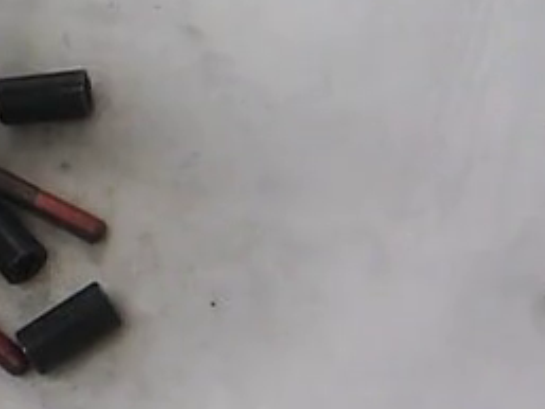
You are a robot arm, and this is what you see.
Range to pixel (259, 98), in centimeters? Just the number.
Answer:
38.9
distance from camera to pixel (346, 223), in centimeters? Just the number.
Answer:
36.6
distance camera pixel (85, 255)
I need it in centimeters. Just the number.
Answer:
36.7
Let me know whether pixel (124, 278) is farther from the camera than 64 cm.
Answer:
No.
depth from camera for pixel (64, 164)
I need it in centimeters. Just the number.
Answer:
38.3
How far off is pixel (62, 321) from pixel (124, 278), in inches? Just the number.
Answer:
1.2
